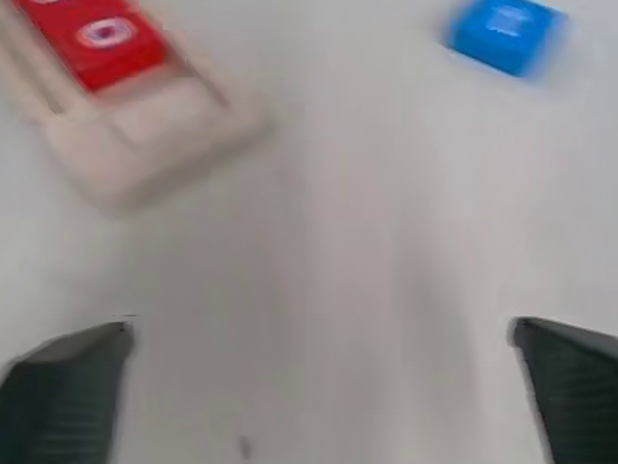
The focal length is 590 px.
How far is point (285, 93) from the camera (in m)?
0.200
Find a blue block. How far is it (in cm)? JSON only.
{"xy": [503, 30], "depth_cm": 20.7}
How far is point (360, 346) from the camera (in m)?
0.153
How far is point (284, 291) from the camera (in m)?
0.161
